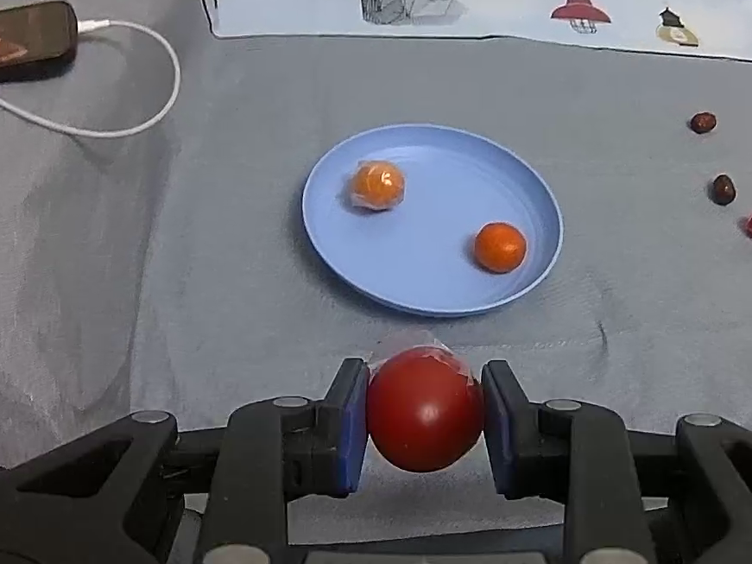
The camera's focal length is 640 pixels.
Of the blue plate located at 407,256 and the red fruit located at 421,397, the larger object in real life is the blue plate.
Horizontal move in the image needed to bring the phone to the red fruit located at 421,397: right.
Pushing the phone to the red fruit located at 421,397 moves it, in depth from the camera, closer
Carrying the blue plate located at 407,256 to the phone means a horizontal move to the left in the frame.
